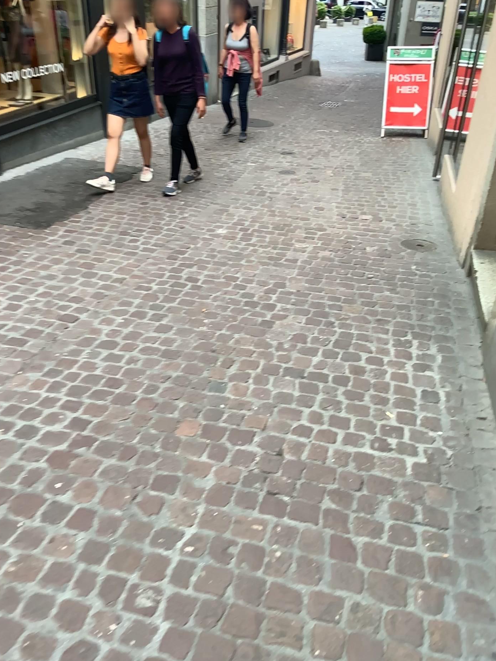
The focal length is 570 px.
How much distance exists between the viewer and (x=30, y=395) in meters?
2.49

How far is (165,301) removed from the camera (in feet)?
10.9

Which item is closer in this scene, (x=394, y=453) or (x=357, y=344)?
(x=394, y=453)

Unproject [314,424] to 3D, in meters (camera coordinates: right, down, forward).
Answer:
(0.28, 0.39, 2.36)

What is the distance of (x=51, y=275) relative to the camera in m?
3.60

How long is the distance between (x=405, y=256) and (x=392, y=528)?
256 centimetres

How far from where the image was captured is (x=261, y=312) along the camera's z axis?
3.23 m

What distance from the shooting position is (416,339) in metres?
2.98

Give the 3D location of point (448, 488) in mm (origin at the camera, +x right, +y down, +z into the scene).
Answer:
(717, 565, 2038)

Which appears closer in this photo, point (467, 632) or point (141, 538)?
point (467, 632)

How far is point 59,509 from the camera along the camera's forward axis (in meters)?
1.91

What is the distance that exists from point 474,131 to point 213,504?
332 cm

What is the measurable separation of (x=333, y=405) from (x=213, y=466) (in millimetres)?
635

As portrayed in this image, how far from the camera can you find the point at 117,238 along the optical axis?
4188mm

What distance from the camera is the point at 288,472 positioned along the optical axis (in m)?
2.11

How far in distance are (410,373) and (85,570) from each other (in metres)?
1.68

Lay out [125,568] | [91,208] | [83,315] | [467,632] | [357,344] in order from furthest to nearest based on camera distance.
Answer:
[91,208]
[83,315]
[357,344]
[125,568]
[467,632]

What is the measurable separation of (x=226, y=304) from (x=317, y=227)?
5.20ft

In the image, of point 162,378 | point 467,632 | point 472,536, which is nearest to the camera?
point 467,632

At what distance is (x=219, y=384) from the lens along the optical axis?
102 inches

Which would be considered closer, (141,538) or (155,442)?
(141,538)

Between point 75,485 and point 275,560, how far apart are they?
0.76m

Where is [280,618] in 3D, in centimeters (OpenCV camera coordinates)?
(9, 80, 158)
